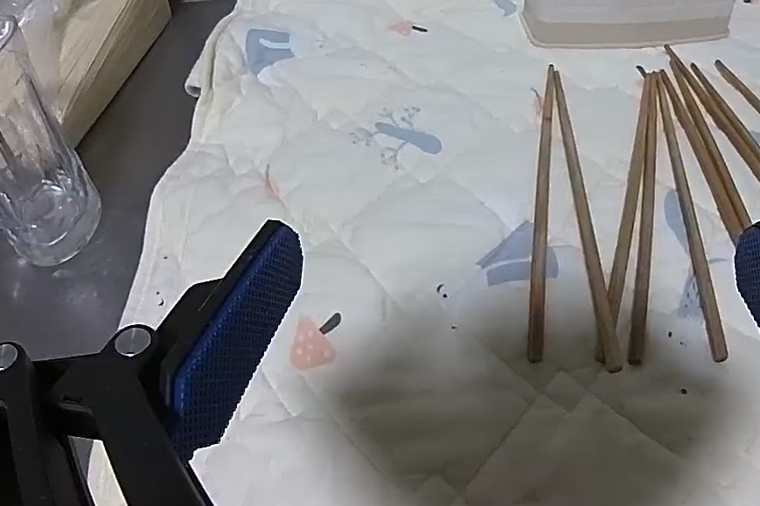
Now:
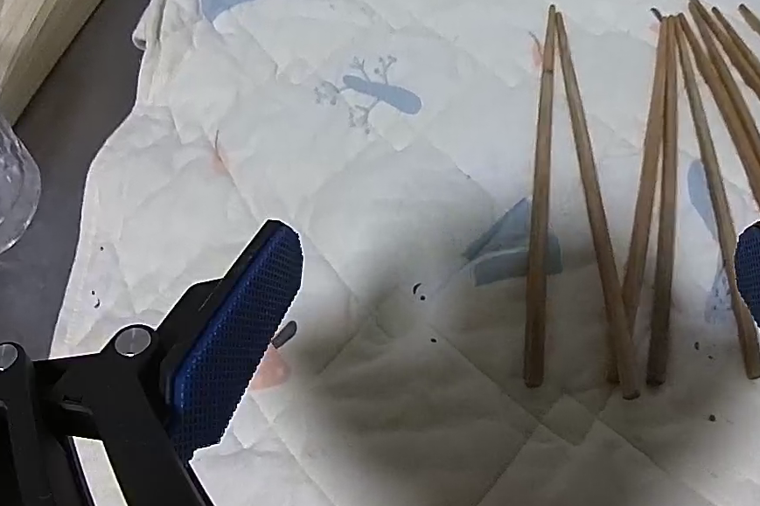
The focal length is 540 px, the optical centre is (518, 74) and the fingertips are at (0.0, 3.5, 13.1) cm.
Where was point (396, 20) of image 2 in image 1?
[420, 78]
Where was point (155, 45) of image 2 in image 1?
[208, 92]
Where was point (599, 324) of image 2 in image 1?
[589, 317]
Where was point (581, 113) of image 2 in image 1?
[574, 152]
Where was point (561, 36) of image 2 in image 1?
[559, 90]
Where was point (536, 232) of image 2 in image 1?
[537, 246]
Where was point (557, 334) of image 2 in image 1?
[554, 323]
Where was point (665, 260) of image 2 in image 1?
[644, 268]
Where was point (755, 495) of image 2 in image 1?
[725, 456]
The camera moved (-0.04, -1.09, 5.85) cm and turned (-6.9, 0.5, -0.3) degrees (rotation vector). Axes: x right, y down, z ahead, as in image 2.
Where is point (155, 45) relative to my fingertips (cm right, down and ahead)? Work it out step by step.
In image 1: (208, 92)
Lens distortion: too large to triangulate
Estimated depth: about 27.0 cm
Right of the camera: about -21.8 cm
Down from the camera: about -1.7 cm
From the fingertips = (right, down, depth) - fingertips = (-21.8, -1.7, 27.0) - (0.0, 3.5, 13.1) = (-21.8, -5.2, 13.9) cm
Between the fingers? no
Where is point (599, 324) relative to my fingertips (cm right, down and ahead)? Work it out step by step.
In image 1: (589, 317)
Lens distortion: noticeable, but triangulation still works here
Corrected for the turn = (589, 317) rotated by (6.9, -0.5, 0.3) degrees = (580, 243)
Shift in y = 243 - 324 = -81 px
Pixels from centre = 243 - 74 = 169 px
Depth = (focal length * move down - pixels from centre * move ahead) / shift = (540 * (-1.09) - 169 * 5.85) / (-81) = (-588.6 - 988.65) / (-81) = -1577.25 / (-81) = 19.5 cm
Right of the camera: about 3.2 cm
Down from the camera: about 9.9 cm
From the fingertips = (right, down, depth) - fingertips = (3.2, 9.9, 19.5) - (0.0, 3.5, 13.1) = (3.2, 6.4, 6.4) cm
Between the fingers? no
